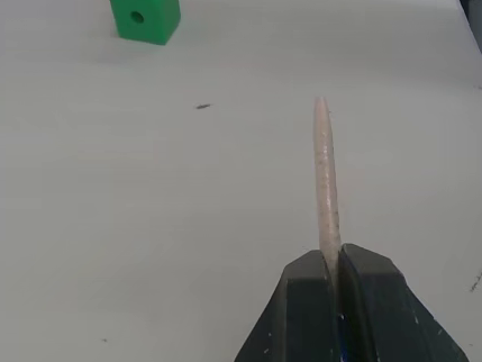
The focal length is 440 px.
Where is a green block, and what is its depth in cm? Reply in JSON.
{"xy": [144, 2], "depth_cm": 23.8}
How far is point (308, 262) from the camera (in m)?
0.088
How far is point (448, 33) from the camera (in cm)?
29.1
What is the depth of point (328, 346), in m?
0.064
